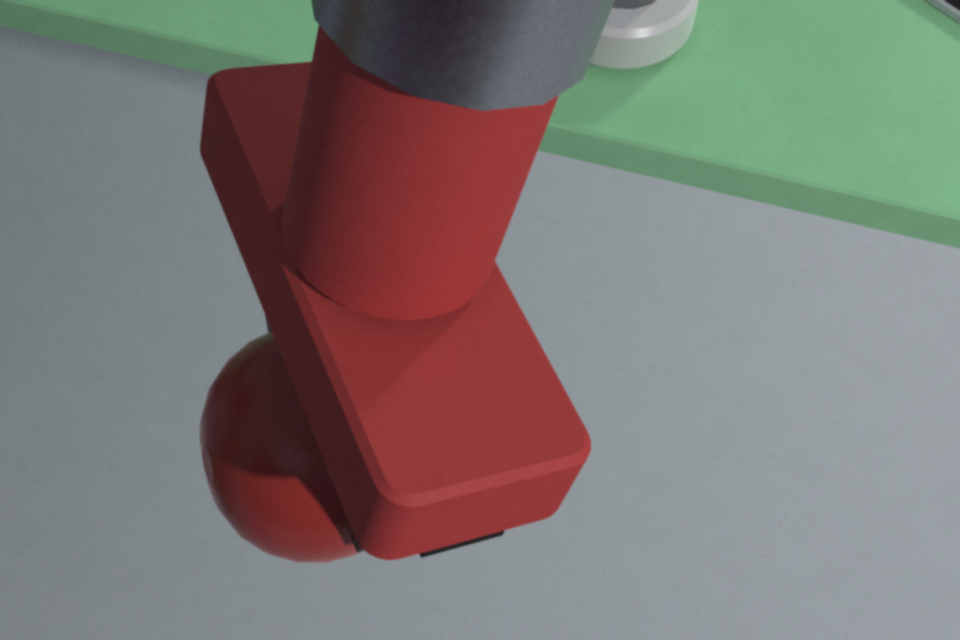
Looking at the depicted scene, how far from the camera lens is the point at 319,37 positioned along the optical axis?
0.247 metres

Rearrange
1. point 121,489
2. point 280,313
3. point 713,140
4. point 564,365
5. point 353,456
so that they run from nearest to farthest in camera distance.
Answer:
point 353,456
point 280,313
point 713,140
point 121,489
point 564,365

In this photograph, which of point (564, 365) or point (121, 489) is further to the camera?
point (564, 365)

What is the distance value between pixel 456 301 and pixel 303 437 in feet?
0.220

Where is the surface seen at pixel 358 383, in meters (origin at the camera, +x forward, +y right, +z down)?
(0.271, -0.026, 0.014)

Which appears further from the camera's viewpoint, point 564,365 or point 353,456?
point 564,365

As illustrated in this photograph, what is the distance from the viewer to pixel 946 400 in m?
1.669

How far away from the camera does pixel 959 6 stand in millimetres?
821

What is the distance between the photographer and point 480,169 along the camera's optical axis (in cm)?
24.9

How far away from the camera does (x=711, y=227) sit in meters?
1.808

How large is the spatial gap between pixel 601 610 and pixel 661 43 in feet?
2.948

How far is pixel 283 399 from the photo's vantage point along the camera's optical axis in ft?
1.078

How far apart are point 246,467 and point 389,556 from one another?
0.235 feet

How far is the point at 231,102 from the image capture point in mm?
317

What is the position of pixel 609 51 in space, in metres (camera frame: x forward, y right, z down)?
(0.781, 0.081, -0.168)

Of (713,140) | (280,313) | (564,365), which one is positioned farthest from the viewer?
(564,365)

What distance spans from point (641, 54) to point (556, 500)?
547mm

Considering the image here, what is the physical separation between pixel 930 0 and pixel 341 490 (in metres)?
0.690

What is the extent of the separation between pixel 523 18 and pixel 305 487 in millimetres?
156

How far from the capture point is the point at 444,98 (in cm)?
22.8

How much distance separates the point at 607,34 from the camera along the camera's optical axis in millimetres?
770

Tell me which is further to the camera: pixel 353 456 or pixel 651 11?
pixel 651 11

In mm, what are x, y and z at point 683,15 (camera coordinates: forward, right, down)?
(778, 127, -190)
